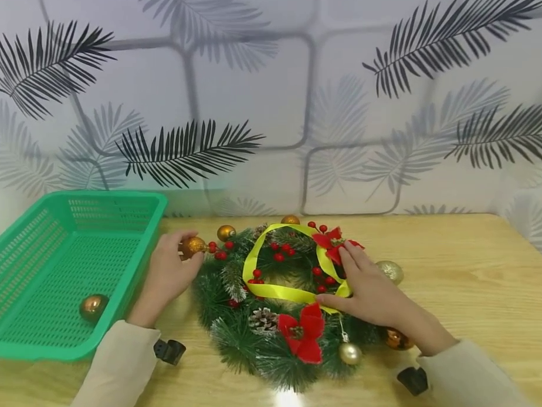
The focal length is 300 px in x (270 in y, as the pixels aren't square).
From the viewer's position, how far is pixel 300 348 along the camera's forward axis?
38.4 cm

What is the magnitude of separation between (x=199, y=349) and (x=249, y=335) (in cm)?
9.2

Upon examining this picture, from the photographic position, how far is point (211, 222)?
0.667 m

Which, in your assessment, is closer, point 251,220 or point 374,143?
point 374,143

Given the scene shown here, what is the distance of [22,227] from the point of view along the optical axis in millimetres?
497

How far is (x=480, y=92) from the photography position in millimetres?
541

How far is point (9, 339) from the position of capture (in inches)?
16.33

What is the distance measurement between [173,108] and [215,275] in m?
0.314

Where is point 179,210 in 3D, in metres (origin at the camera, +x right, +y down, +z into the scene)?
(-0.206, 0.017, 0.663)

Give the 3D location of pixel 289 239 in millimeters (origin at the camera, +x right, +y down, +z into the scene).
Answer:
(30, 67, 519)

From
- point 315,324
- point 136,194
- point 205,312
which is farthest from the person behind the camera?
point 136,194

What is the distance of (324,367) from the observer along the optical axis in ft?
1.303

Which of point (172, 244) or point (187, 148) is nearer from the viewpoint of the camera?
point (172, 244)

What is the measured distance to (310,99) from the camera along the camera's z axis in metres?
0.510

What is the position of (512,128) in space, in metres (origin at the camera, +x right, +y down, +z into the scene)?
(0.416, -0.144, 0.591)

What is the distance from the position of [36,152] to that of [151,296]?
43.5 centimetres

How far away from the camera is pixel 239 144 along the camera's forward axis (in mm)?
541

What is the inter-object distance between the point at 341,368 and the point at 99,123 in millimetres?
563

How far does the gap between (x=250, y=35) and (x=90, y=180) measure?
1.371 feet

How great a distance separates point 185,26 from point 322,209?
447 millimetres

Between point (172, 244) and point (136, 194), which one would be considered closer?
point (172, 244)

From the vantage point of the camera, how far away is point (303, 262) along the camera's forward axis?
544 mm

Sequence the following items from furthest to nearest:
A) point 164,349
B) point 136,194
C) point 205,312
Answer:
point 136,194
point 205,312
point 164,349
